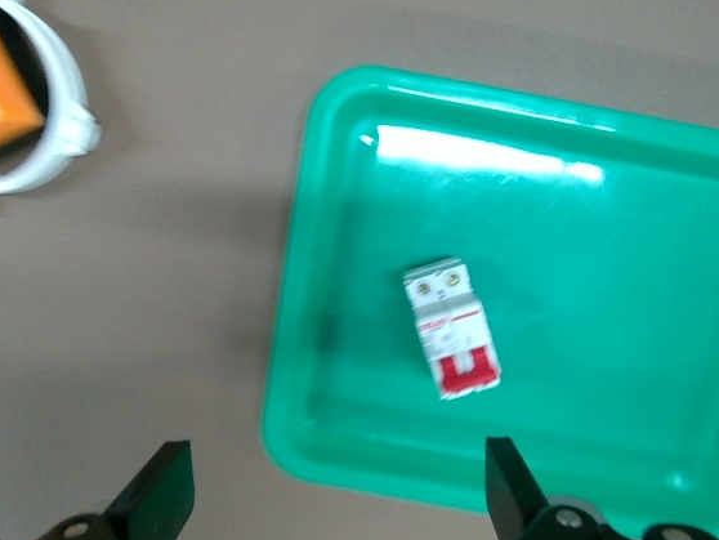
Prompt: is the camera less than 0.6 meters away from pixel 521,344
Write 1 for yes and 0 for no.
Response: 1

Prompt: Which of pixel 61,144 or pixel 406,501 is the shorter distance from the camera? Reply in plain English.
Response: Pixel 61,144, it seems.

Prompt: depth from camera for pixel 339,456
Give it in meters. Reply in plain English.
Response: That's 0.335 meters.

Prompt: Can you see whether pixel 193,254 or pixel 387,89 is farther from the camera? Reply in plain English.
Response: I'd go with pixel 193,254.

Prompt: Tell me the distance from the viewpoint to pixel 282,152. Give it in meters. Reply in plain English.
Response: Roughly 0.320 meters.

